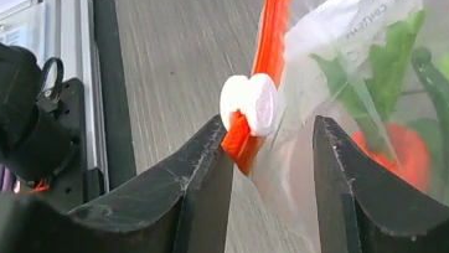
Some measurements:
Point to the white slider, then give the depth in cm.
(251, 106), 15.4 cm
